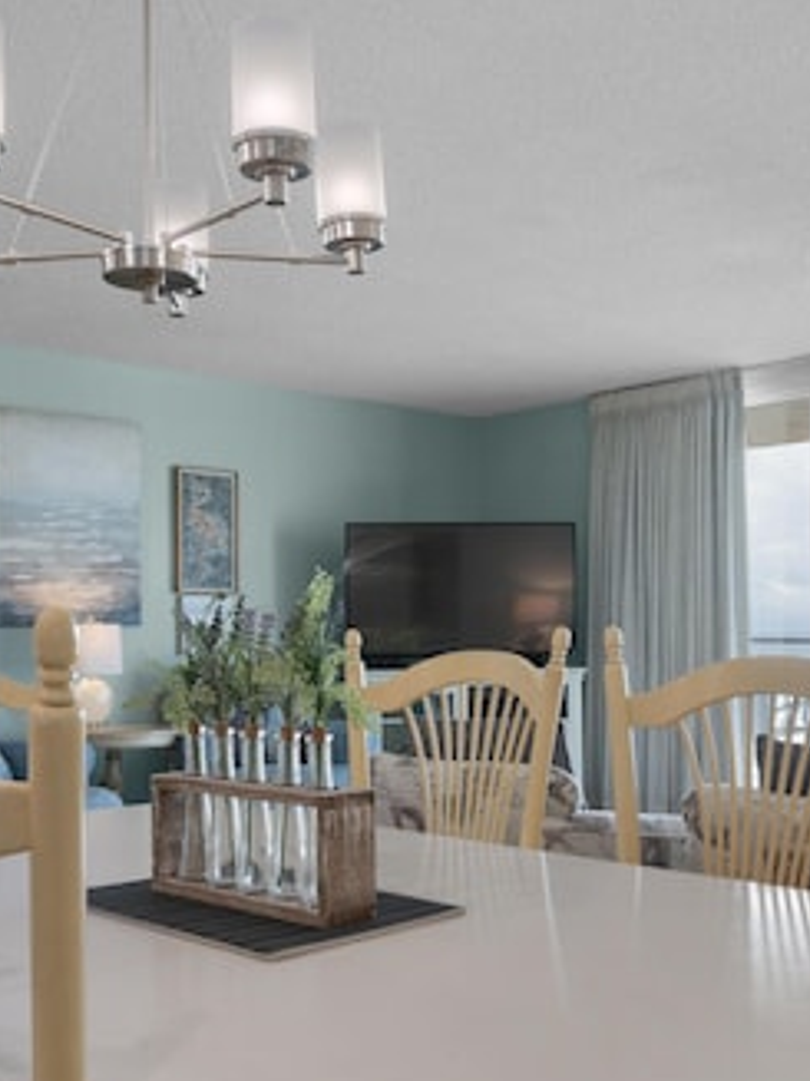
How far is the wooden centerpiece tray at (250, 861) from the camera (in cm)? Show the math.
Endpoints: (151, 842), (377, 862)
True span ≈ 26.1 cm
Apparent span = √((377 - 151)² + (862 - 842)²) = 227 px
Focal length ≈ 1240 px
Distance from the camera = focal length · true span / apparent span = 1240 · 26.1 / 227 = 142.6 cm
